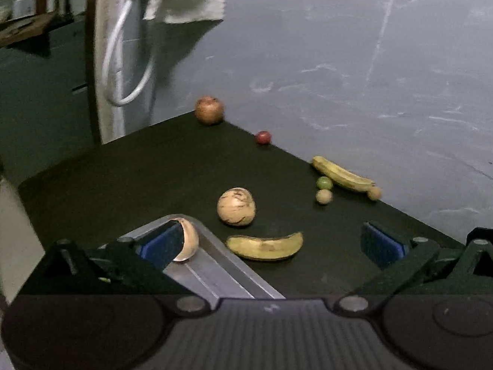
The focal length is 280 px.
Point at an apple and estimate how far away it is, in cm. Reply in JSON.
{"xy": [209, 110], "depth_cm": 59.0}
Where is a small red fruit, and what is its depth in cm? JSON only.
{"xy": [263, 138], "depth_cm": 58.5}
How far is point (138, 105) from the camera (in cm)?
79.5
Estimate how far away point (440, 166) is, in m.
0.429
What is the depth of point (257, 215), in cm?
41.9
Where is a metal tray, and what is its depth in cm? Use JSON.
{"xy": [213, 271], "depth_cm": 31.7}
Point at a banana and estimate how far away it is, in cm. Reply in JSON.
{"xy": [266, 246], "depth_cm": 33.5}
